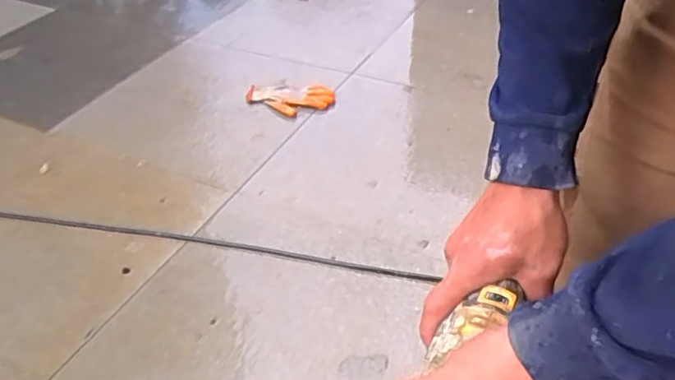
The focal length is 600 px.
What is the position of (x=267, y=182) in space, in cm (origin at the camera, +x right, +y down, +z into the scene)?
(-15.7, -1.7, 133.6)

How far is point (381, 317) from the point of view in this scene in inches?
41.14

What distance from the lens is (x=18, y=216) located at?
135.0 cm

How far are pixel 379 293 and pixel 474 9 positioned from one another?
1.125 metres

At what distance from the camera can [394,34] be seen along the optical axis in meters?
1.944

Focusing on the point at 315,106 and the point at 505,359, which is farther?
the point at 315,106

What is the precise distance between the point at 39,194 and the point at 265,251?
59.9 centimetres

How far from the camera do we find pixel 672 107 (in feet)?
1.545

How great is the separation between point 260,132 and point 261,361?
643mm

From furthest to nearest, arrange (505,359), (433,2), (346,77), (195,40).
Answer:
1. (433,2)
2. (195,40)
3. (346,77)
4. (505,359)

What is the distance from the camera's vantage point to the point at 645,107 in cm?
49.4

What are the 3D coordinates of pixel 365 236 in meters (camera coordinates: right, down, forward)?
(0.056, 0.094, 1.208)

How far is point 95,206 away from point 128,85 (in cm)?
52.9

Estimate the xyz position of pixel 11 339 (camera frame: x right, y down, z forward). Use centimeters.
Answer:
(-56.7, 26.0, 104.1)

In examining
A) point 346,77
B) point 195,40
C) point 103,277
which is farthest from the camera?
point 195,40

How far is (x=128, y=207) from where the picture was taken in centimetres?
129.6

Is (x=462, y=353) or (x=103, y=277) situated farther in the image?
(x=103, y=277)

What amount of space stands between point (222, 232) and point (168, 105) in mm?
511

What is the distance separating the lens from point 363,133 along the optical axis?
57.62 inches

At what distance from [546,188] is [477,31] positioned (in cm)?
145.8

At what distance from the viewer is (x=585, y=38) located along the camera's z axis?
394 mm

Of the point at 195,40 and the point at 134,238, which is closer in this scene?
the point at 134,238

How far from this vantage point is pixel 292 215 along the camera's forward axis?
4.102ft
